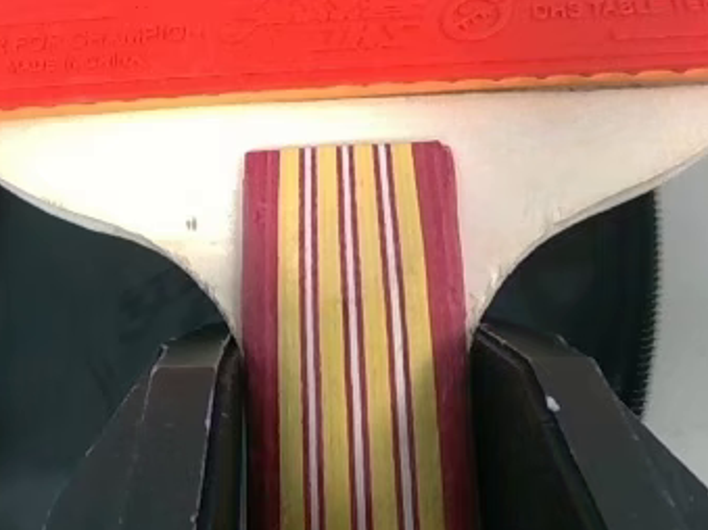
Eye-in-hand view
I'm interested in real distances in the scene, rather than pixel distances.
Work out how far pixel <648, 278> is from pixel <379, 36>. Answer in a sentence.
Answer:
The straight-line distance between pixel <648, 278> and pixel <379, 36> is 3.8 inches.
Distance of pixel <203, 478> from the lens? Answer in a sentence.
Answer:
Pixel <203, 478> is at a depth of 2.6 inches.
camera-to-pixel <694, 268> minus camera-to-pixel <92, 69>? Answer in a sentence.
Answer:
The extra depth of pixel <694, 268> over pixel <92, 69> is 2.9 inches.
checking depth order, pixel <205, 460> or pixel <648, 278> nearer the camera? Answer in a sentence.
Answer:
Of pixel <205, 460> and pixel <648, 278>, the one in front from the camera's view is pixel <205, 460>.
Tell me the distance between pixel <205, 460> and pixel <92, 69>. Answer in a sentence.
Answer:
In the real scene, pixel <205, 460> and pixel <92, 69> are separated by 2.3 inches, point to point.
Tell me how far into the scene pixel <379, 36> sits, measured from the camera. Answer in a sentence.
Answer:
Pixel <379, 36> has a depth from the camera of 4.1 inches.
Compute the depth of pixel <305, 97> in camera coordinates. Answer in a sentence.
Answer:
Pixel <305, 97> is at a depth of 4.1 inches.
